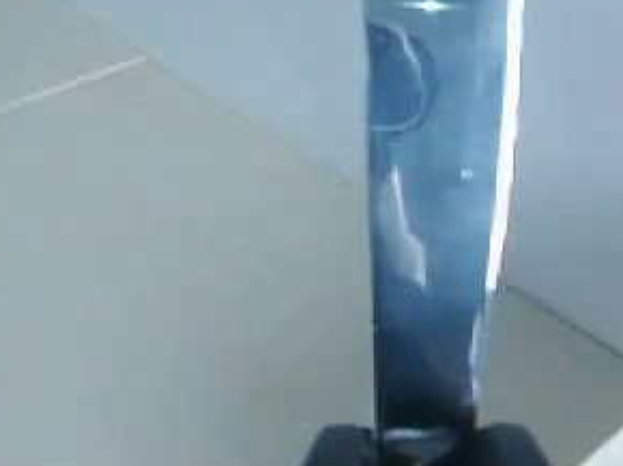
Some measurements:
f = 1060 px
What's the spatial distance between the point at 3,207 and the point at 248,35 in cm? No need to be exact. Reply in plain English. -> They're about 18 cm apart.
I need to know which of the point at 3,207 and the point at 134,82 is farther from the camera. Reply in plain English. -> The point at 134,82 is farther.
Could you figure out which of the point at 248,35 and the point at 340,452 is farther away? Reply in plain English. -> The point at 248,35 sits farther back.
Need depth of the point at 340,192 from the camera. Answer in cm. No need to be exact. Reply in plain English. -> Looks like 64 cm.
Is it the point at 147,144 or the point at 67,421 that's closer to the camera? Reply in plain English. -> The point at 67,421, I think.
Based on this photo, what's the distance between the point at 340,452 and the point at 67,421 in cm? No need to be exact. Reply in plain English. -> roughly 41 cm
